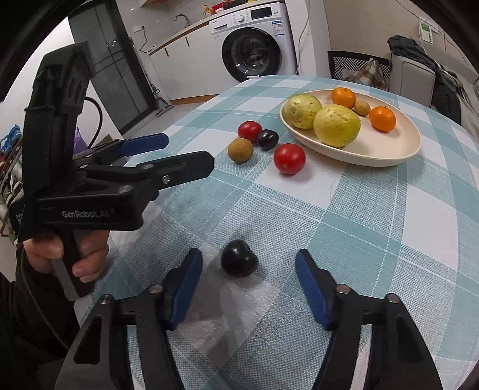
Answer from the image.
Suppose the camera sits at the origin with axes x right, y up, z backward. Where, in mm, is the small brown longan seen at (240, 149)?

(-8, 62, -189)

What would the coordinates of the tangerine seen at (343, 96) be in the camera's reference frame (x right, y up, z backward), in mm?

(145, 169, -215)

